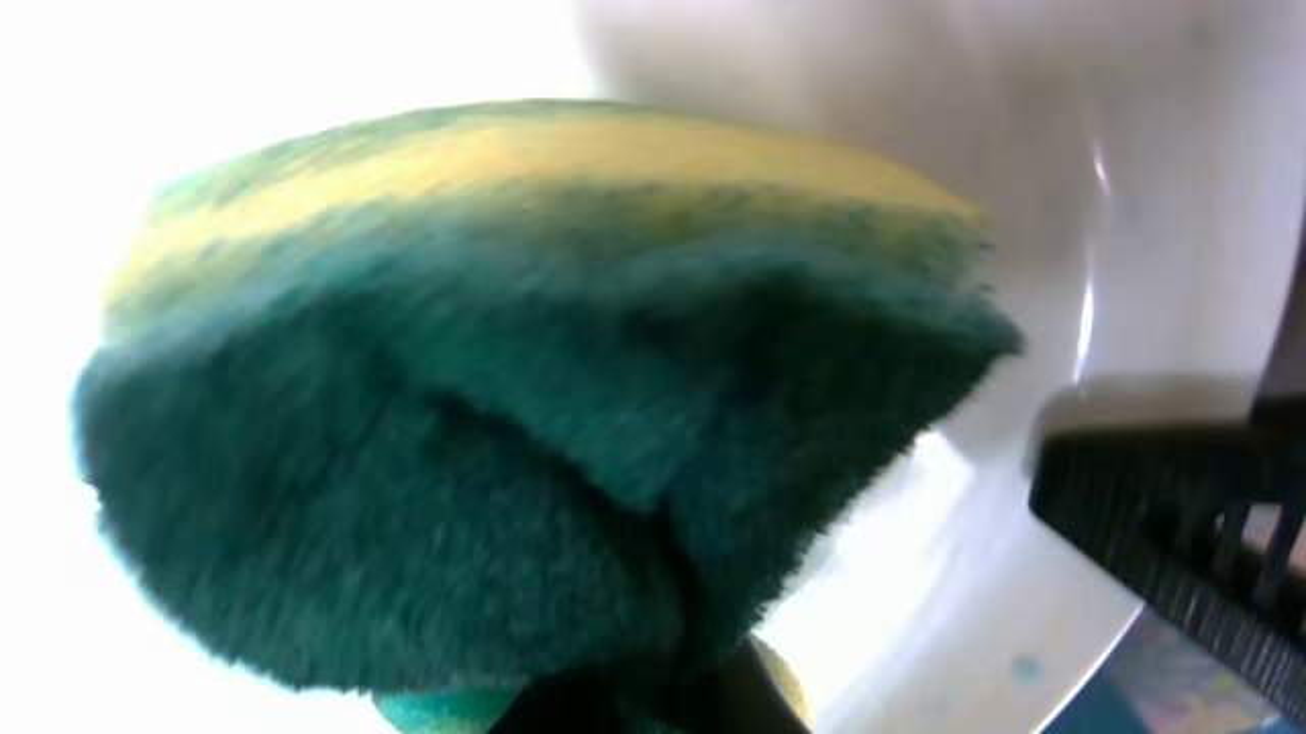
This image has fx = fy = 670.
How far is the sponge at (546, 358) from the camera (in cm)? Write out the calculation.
True span ≈ 5.9 cm
Endpoints: (538, 100), (557, 668)
Span in the image = √((557 − 538)² + (668 − 100)²) = 568 px
Distance from the camera = focal length × true span / span in the image = 670 × 5.9 / 568 = 7.0 cm
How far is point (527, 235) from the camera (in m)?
0.07
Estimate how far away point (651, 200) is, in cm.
7.0
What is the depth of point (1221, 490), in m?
0.09
